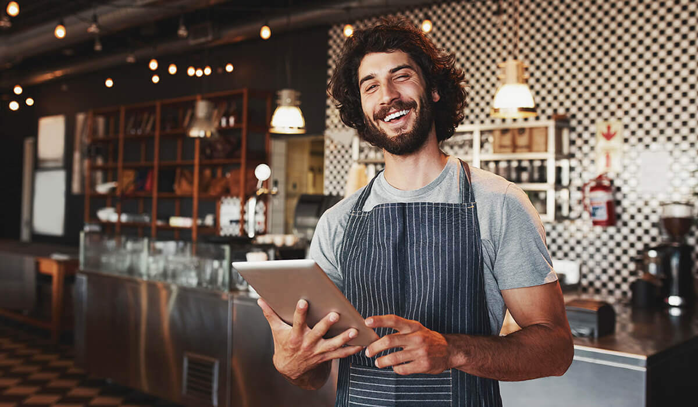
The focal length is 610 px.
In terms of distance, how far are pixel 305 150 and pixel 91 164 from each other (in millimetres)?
3508

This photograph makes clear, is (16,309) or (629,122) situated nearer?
(629,122)

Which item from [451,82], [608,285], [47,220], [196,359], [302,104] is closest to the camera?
[451,82]

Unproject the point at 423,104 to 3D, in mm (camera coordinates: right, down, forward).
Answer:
(193, -256, 1577)

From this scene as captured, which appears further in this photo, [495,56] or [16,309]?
[16,309]

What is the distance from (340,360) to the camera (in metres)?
1.61

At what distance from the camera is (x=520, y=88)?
3627mm

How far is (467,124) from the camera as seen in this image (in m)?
5.67

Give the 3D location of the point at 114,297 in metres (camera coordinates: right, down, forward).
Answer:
(-1.83, 0.74, 4.75)

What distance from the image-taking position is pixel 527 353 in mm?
1309

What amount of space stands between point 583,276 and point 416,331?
4205 mm

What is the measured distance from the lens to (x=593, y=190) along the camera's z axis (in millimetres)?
4719

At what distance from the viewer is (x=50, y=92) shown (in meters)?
10.3

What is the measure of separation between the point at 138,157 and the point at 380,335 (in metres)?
7.97

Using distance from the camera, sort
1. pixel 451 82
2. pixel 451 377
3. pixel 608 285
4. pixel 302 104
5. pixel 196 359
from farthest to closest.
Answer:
pixel 302 104, pixel 608 285, pixel 196 359, pixel 451 82, pixel 451 377

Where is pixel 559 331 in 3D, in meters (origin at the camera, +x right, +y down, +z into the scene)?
(0.48, 0.29, 1.37)

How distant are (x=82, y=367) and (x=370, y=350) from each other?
461 cm

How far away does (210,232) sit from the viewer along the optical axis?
24.4 feet

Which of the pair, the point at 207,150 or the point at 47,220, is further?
the point at 47,220

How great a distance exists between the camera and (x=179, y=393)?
13.6 feet

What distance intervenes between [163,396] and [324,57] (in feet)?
13.4

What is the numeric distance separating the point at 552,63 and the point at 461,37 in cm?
98

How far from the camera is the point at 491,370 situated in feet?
4.19
